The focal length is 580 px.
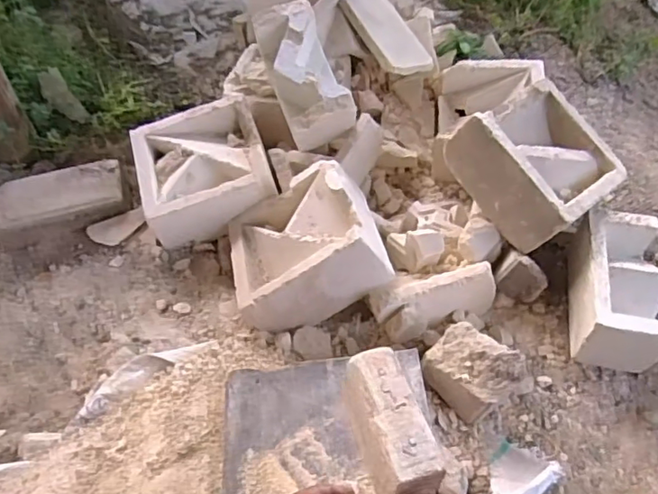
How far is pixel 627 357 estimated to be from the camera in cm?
74.2

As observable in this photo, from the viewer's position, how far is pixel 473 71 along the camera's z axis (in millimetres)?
1072

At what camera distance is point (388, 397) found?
1.796 ft

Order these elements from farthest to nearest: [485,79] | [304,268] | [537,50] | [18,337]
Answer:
[537,50] → [485,79] → [18,337] → [304,268]

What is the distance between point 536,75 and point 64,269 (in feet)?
2.86

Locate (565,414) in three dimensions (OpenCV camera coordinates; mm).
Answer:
(311, 220, 747)

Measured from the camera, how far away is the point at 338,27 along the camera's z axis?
1.12 meters

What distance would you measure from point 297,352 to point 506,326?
0.31 m

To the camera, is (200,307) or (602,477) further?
(200,307)

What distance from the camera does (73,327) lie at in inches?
34.47

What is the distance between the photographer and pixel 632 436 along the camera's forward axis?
2.373 ft

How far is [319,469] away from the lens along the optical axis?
646 mm

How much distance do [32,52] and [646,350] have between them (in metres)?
1.15

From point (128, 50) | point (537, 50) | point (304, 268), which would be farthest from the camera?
point (128, 50)

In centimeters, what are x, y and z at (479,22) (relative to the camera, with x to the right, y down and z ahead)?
(33.6, -49.5, 132.7)

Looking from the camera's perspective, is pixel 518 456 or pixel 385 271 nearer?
pixel 518 456

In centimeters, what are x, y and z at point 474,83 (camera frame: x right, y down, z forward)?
(26.5, -29.5, 107.9)

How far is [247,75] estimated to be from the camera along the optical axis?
3.402 ft

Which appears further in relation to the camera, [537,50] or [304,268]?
[537,50]

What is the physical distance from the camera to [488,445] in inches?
28.17

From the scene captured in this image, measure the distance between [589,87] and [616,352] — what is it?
2.026ft

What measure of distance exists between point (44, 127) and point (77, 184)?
217 millimetres

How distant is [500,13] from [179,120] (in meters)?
0.77
